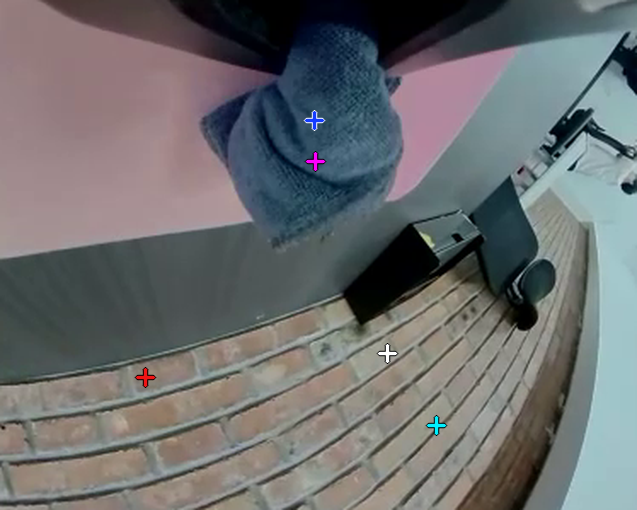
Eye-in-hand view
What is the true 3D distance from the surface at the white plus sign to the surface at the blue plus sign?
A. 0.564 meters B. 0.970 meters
A
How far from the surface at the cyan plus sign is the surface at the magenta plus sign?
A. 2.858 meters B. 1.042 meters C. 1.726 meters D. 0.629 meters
D
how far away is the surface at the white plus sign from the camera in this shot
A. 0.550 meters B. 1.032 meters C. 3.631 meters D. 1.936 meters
A
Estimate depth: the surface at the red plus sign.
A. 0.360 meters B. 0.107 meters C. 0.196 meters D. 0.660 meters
A
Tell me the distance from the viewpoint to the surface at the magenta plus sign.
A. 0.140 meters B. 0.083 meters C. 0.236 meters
B
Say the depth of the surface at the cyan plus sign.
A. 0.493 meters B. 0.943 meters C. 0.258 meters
A
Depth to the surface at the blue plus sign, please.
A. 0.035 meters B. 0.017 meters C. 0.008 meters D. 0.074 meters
D
